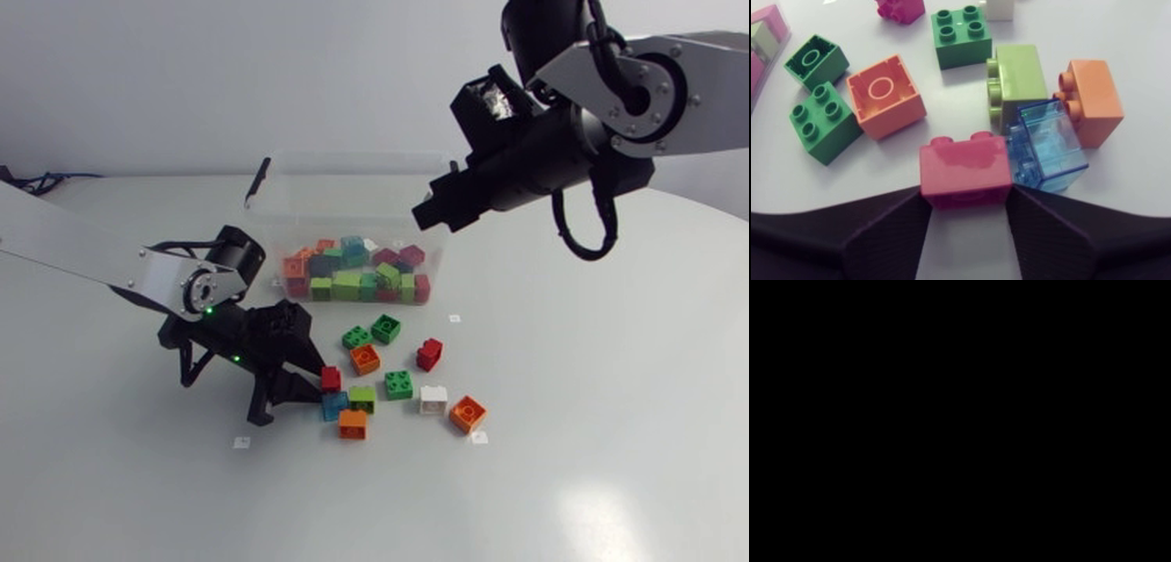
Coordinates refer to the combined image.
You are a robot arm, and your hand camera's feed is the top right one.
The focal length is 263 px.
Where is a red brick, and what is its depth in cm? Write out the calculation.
Pixel: (966, 168)
Edge pixels: (921, 176), (1009, 166)
Apparent size = sqrt((1009 - 921)^2 + (176 - 166)^2) = 89 px
True size: about 3.3 cm
Distance from the camera = focal length * true size / apparent size = 263 * 3.3 / 89 = 9.8 cm
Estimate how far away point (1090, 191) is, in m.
0.113
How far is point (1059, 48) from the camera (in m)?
0.159
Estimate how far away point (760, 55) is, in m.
0.154
